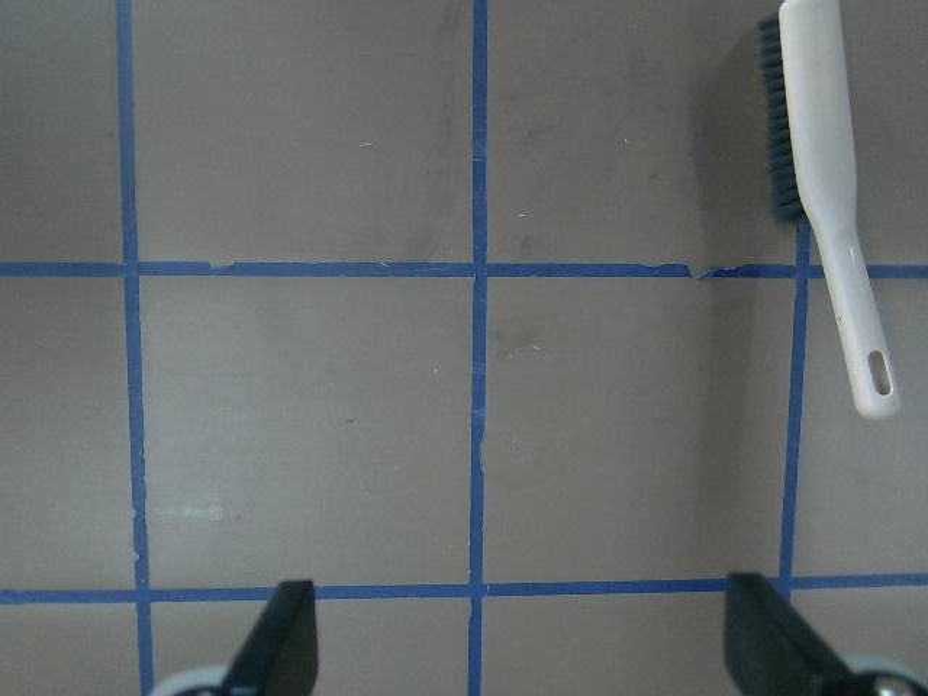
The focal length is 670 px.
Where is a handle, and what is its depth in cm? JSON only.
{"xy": [872, 373], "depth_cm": 41.9}
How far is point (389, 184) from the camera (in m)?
0.472
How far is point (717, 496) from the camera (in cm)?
50.7
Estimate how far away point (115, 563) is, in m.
0.490
